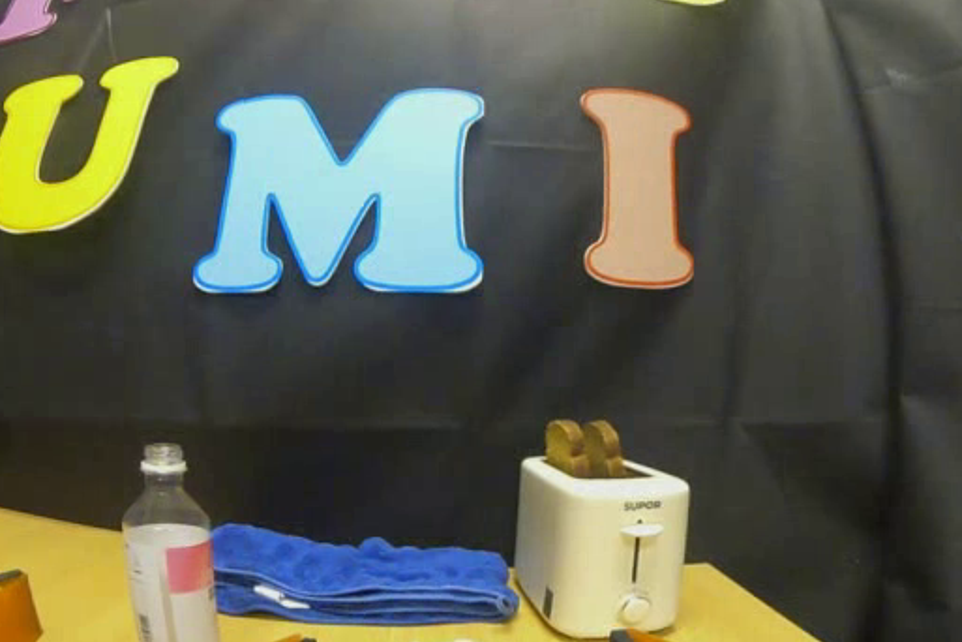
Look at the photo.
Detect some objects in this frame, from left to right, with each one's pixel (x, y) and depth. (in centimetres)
blue towel: [257, 571], 54.7 cm
blue letter M: [407, 164], 69.0 cm
white toaster: [593, 558], 48.0 cm
brown letter I: [638, 244], 72.7 cm

